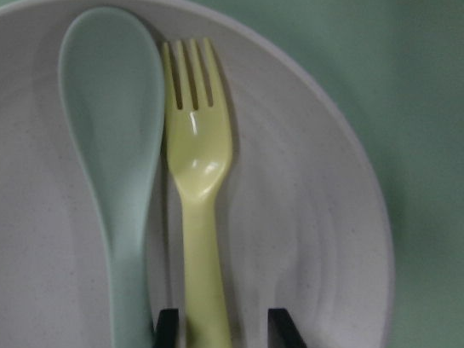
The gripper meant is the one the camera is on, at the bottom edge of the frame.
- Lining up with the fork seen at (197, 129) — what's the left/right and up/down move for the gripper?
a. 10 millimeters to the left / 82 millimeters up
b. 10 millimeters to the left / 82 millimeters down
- a. 10 millimeters to the left / 82 millimeters up
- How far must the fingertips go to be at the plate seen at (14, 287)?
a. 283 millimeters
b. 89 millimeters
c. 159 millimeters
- b. 89 millimeters
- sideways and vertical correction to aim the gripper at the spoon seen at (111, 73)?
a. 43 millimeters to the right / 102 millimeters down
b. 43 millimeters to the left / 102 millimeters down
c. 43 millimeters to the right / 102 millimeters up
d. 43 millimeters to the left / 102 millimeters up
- d. 43 millimeters to the left / 102 millimeters up
